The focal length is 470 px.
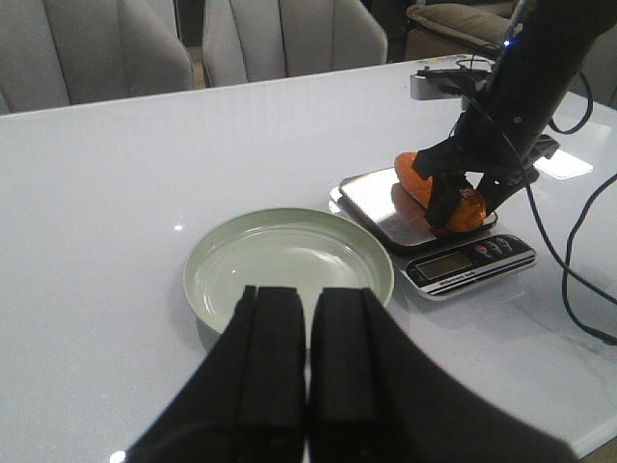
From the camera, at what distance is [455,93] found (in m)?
0.419

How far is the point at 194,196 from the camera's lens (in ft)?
1.961

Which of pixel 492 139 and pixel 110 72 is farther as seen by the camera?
pixel 110 72

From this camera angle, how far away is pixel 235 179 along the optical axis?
24.94 inches

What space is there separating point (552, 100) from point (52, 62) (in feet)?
3.298

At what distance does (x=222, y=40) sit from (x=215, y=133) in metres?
0.450

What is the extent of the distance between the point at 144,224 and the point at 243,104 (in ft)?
1.227

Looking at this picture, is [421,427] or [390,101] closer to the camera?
[421,427]

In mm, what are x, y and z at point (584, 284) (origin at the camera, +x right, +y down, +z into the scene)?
(279, 75, 483)

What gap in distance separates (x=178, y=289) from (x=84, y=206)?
0.200 meters

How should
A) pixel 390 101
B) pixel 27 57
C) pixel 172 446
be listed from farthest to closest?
pixel 27 57 → pixel 390 101 → pixel 172 446

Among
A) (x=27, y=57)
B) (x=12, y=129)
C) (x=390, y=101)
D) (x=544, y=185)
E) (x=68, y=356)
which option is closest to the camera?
(x=68, y=356)

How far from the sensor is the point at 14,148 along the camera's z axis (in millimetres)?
690

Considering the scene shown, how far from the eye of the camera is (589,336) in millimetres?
428

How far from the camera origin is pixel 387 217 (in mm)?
503

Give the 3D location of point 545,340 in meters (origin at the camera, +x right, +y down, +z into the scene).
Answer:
(0.209, 0.115, 0.423)

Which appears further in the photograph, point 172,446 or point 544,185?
point 544,185

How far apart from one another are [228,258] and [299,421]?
16.43 inches

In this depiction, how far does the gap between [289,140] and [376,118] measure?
0.173 meters

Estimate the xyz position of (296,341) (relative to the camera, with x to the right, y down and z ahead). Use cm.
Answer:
(-0.2, 2.5, 9.1)

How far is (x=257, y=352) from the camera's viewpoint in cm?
8.8

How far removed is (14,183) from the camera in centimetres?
61.0

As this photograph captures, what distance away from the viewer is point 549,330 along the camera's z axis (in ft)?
1.416
